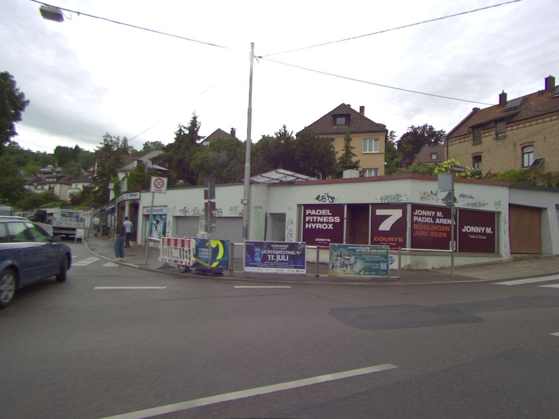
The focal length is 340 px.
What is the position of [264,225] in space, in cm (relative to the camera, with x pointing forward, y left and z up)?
(1651, 76, -73)

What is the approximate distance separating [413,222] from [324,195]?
12.3 feet

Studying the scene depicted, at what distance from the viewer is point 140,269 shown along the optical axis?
10271 mm

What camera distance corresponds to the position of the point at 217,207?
678 inches

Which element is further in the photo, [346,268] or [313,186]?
[313,186]

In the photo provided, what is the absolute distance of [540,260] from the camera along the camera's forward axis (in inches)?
575

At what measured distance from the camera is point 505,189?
16509 mm

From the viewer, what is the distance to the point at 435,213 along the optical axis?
14.2m

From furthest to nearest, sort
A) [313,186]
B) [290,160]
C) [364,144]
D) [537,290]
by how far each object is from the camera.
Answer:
[364,144], [290,160], [313,186], [537,290]

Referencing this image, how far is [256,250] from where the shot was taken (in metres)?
10.3

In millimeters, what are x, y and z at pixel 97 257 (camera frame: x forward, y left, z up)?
(13213, 7172, -1837)

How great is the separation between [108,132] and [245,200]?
214ft

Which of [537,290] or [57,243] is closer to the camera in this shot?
[57,243]

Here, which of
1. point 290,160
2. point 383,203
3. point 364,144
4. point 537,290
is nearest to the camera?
point 537,290

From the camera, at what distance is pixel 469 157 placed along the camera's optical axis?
37.0 meters

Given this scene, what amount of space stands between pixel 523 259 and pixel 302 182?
379 inches

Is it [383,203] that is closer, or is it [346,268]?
[346,268]

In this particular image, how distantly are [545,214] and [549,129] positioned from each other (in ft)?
57.9

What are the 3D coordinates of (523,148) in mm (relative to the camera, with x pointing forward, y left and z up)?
(32889, -22464, 5405)

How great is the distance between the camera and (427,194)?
545 inches

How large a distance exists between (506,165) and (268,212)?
2742 centimetres

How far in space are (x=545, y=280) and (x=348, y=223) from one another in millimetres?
6889

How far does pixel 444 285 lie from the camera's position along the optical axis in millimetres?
9207
